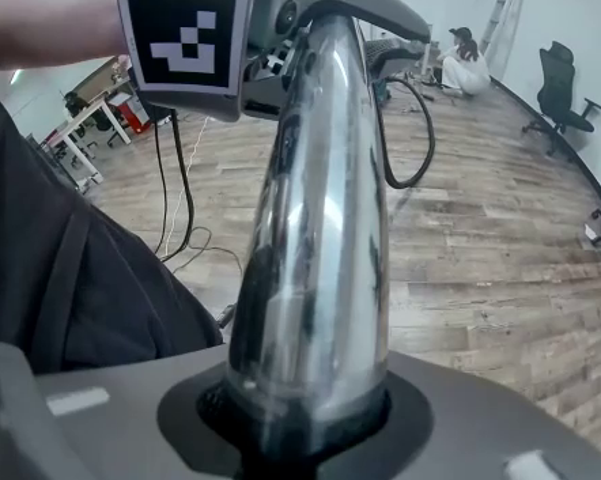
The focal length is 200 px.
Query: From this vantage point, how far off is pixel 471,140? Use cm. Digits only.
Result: 131.0
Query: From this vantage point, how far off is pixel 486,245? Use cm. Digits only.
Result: 85.2
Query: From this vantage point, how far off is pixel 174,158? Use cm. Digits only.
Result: 169.2
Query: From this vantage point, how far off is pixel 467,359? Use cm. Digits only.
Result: 62.0
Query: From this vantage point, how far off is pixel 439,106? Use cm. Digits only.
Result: 164.8
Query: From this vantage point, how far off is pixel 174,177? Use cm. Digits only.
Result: 151.6
